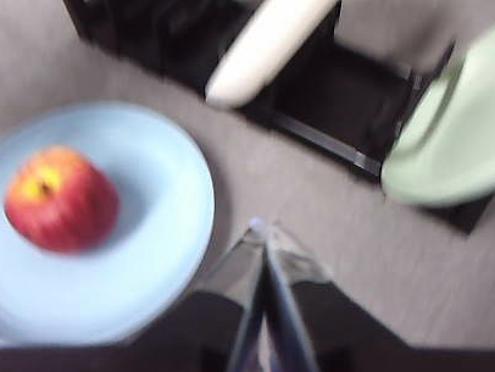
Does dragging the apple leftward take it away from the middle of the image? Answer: yes
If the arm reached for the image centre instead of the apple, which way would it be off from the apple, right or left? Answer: right
